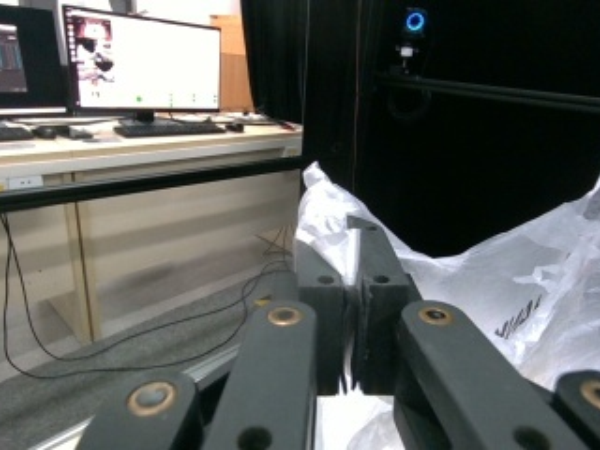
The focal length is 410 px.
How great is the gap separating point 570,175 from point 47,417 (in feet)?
5.796

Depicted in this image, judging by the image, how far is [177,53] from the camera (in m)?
1.729

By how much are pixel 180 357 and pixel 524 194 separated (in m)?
1.360

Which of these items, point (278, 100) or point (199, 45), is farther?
point (278, 100)

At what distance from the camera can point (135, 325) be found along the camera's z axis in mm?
1681

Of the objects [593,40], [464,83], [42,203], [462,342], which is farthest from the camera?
[464,83]

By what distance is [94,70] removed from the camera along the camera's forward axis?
1539mm

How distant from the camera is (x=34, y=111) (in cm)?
148.0

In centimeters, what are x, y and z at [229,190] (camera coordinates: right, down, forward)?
(-31.8, -15.7, 184.2)

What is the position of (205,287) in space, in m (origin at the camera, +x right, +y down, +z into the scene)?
(-0.472, 0.313, 2.025)

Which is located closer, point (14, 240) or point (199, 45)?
point (14, 240)

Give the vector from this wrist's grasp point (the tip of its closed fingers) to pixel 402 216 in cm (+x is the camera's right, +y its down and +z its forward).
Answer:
(42.2, -4.3, 160.9)

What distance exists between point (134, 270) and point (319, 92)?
0.991 meters

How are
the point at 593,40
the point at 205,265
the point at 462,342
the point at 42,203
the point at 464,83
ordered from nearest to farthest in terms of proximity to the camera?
the point at 462,342
the point at 42,203
the point at 593,40
the point at 464,83
the point at 205,265

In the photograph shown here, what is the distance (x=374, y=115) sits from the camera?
5.343 ft

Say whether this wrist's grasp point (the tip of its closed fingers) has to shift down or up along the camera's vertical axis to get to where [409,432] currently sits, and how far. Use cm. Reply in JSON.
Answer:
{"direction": "down", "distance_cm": 2.9}

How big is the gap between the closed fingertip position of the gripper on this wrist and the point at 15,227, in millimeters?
1425

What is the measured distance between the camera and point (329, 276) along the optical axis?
0.086 metres

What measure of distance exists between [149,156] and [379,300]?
1472 mm

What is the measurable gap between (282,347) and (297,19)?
2.289 metres

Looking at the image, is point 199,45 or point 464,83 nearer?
point 464,83

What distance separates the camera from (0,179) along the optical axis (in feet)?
3.721

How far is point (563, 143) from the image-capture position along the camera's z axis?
4.104ft

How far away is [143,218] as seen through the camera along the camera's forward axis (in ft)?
5.131

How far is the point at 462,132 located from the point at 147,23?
129.1cm

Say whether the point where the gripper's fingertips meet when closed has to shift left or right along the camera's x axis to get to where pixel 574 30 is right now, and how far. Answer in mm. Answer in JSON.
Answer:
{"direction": "right", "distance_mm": 793}

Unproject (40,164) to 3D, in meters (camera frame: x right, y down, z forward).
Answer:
(-0.765, -0.179, 1.188)
